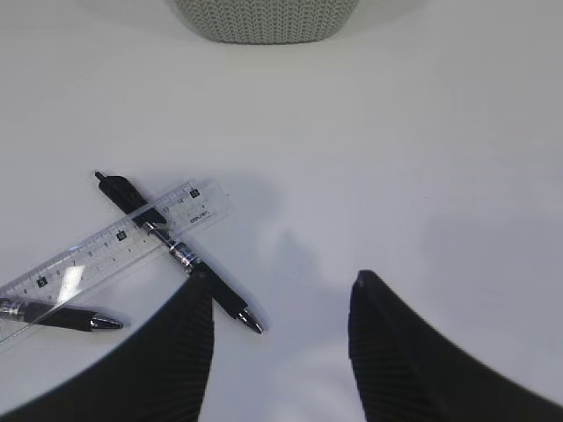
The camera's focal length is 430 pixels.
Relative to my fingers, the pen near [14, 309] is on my left.
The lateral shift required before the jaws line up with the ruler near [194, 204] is five centimetres left.
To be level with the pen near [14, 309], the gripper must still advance ten centimetres.
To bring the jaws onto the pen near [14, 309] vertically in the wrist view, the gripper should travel nine centimetres down.
